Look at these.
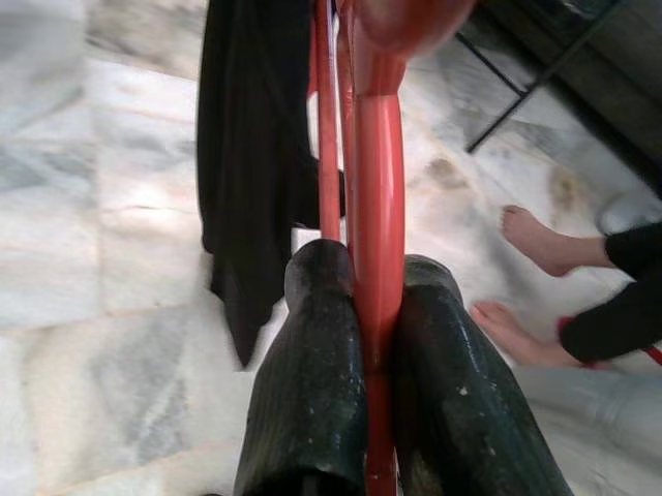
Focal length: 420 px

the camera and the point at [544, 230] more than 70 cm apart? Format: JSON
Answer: {"answer": true}
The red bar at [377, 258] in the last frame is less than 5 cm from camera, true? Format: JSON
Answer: {"answer": false}
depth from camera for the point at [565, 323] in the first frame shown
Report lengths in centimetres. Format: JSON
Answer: {"answer_cm": 86.4}
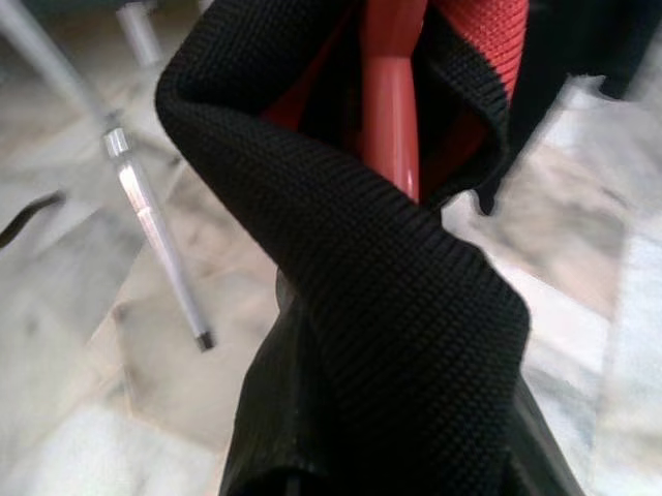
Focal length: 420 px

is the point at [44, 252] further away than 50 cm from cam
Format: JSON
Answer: {"answer": true}
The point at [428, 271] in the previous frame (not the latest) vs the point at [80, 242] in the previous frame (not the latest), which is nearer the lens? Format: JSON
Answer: {"answer": "point at [428, 271] in the previous frame (not the latest)"}
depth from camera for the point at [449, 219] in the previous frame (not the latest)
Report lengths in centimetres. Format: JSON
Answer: {"answer_cm": 106.0}
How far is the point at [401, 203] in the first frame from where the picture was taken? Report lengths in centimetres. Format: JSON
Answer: {"answer_cm": 7.1}
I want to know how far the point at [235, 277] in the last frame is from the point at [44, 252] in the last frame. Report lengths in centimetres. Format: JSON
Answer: {"answer_cm": 39.1}
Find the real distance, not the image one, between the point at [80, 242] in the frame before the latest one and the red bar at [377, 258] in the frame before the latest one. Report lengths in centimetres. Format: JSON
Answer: {"answer_cm": 82.7}
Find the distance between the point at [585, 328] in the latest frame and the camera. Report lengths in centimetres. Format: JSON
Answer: {"answer_cm": 77.9}
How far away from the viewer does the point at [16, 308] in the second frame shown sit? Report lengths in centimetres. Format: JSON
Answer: {"answer_cm": 78.6}
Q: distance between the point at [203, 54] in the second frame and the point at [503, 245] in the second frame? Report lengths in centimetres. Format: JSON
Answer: {"answer_cm": 88.0}
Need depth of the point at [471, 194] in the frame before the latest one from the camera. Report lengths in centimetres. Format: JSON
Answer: {"answer_cm": 111.5}
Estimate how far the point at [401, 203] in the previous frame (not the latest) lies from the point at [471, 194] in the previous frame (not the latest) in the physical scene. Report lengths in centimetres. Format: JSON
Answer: {"answer_cm": 111.4}
